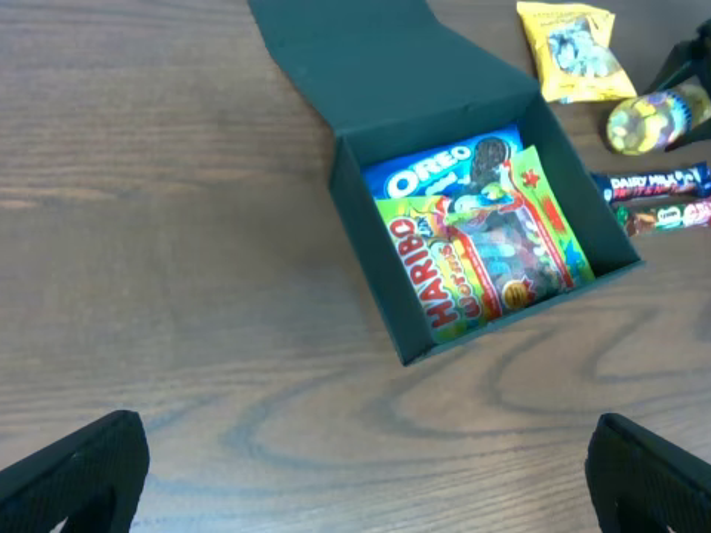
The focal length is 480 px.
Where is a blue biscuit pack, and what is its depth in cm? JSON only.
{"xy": [454, 171], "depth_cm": 43.7}
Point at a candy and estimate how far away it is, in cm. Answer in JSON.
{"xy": [683, 179], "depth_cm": 49.2}
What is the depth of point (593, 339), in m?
0.439
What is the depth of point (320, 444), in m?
0.370
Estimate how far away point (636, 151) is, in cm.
49.0
